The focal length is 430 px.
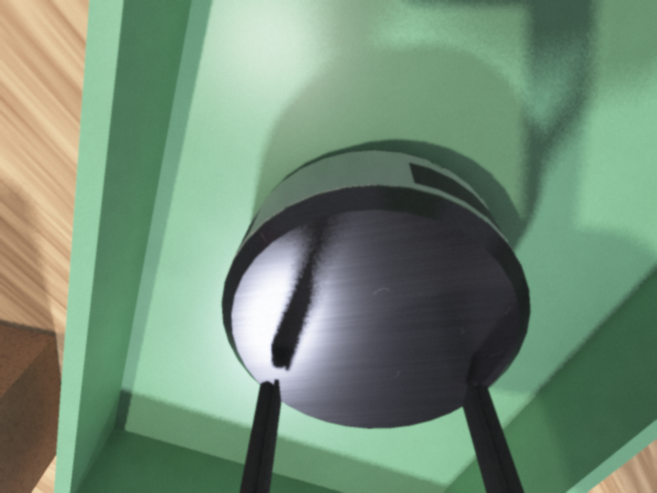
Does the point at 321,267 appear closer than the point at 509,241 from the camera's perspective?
Yes

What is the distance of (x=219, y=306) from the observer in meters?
0.160

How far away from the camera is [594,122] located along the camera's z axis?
0.118m

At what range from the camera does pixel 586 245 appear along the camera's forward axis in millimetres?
137

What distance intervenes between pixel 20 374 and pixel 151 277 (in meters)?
0.062

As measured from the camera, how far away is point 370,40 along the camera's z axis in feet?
0.365

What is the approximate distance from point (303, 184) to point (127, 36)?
0.163ft

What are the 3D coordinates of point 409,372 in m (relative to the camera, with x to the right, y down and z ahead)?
(0.023, 0.036, 0.122)

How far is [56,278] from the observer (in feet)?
0.533

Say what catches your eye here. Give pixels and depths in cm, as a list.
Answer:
- can [375,291]: 10.9 cm
- tray [302,99]: 12.0 cm

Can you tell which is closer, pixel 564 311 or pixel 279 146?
pixel 279 146

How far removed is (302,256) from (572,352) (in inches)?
4.65

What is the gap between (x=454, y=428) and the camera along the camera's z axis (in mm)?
186

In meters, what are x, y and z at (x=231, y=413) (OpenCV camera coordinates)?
(-0.043, 0.074, 0.191)

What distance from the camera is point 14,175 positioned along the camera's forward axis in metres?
0.142

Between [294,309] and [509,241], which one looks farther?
[509,241]

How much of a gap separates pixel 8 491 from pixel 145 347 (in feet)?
0.256

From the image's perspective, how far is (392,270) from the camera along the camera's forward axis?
10.5cm
